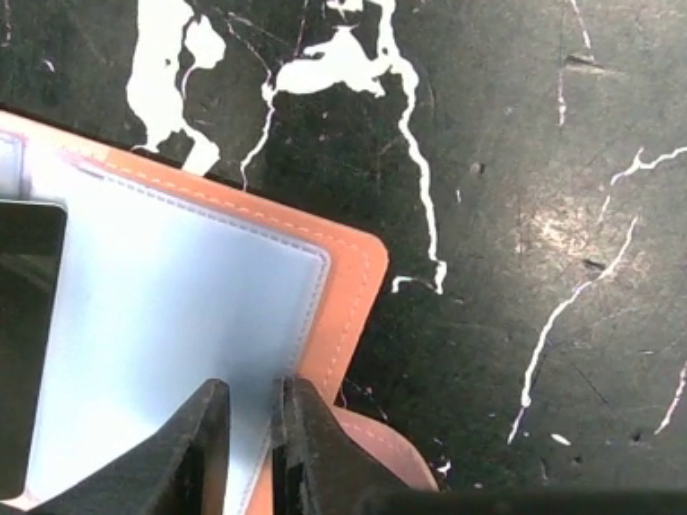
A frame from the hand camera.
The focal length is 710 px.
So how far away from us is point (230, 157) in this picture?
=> 13.5 centimetres
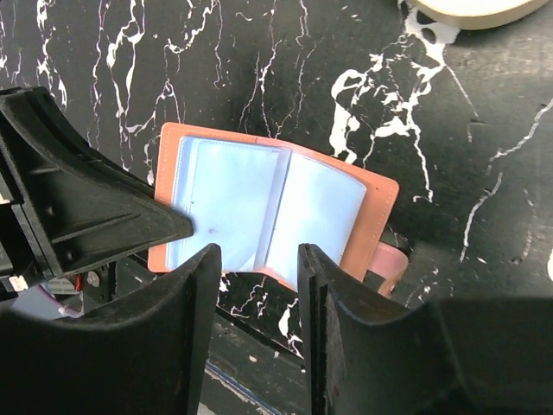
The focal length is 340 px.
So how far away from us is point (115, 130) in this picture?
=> 31.6 centimetres
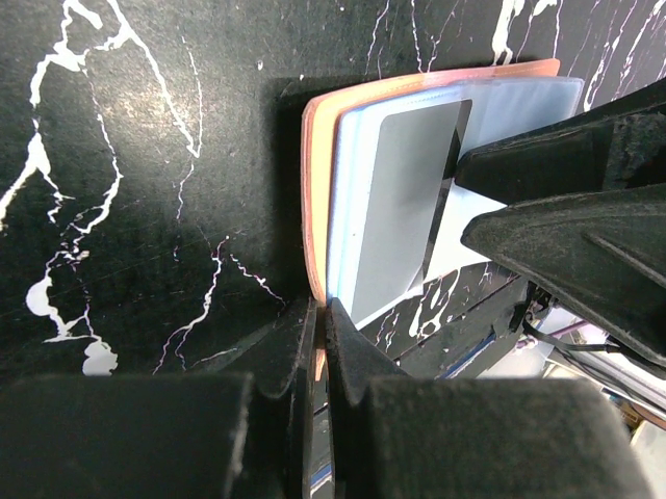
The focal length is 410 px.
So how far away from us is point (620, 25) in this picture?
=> 23.6 centimetres
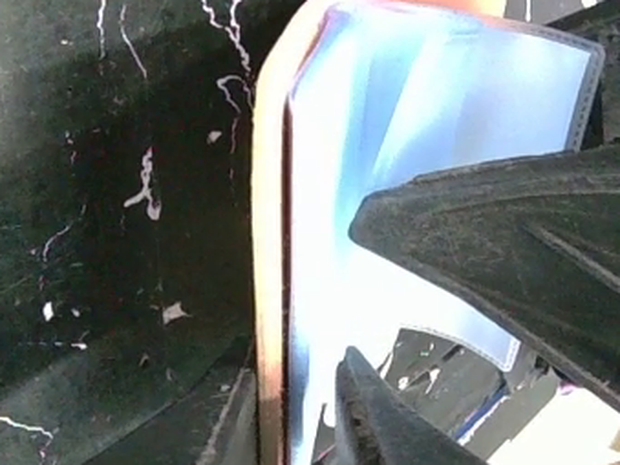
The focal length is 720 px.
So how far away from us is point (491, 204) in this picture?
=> 13.3 centimetres
